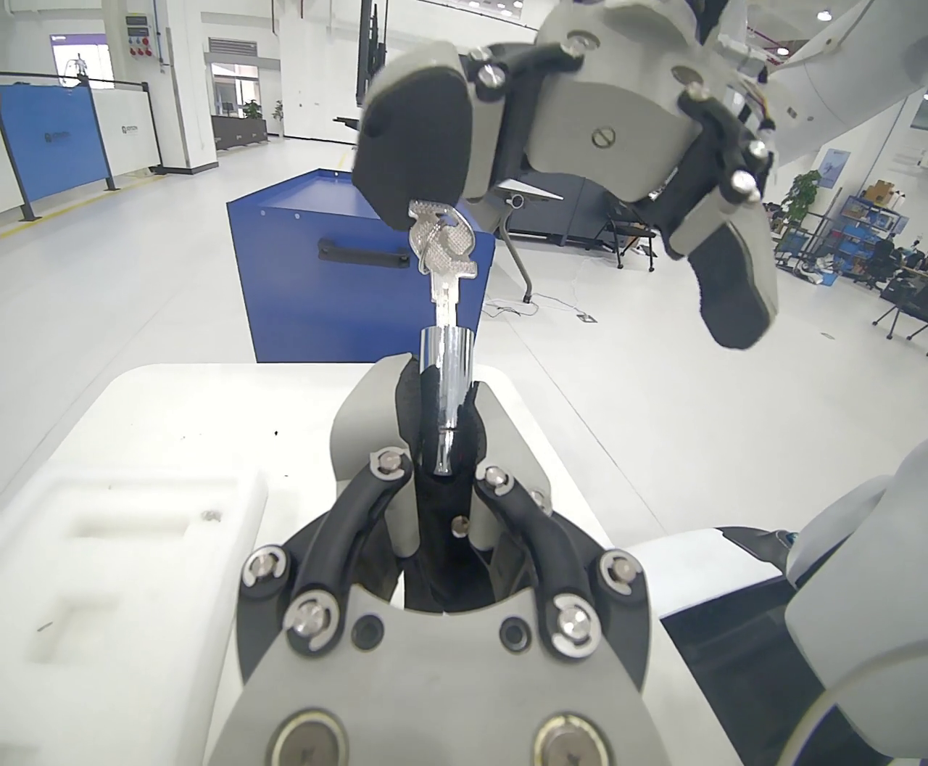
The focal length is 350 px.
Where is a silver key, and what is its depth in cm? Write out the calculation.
Pixel: (443, 240)
Edge pixels: (440, 203), (447, 325)
Size in pixels = sqrt((447 - 440)^2 + (325 - 203)^2) = 122 px
Real size ≈ 4.3 cm
Depth = focal length * real size / size in pixels = 350 * 4.3 / 122 = 12.3 cm
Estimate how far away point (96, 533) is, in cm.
26.8
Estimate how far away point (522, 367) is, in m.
1.91
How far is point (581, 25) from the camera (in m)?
0.11
